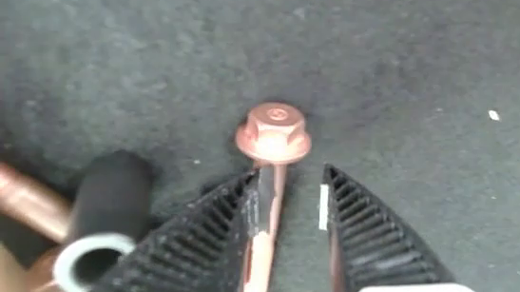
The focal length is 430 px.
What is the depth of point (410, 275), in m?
0.084
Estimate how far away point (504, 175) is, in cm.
16.6
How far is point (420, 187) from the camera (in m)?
0.156
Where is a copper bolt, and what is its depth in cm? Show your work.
Position in the image: (26, 200)
Edges: (20, 222), (41, 185)
Span in the image = sqrt((41 - 20)^2 + (222 - 185)^2) = 43 px
Physical span: about 1.2 cm
Depth = focal length * physical span / span in the image = 430 * 1.2 / 43 = 12.0 cm
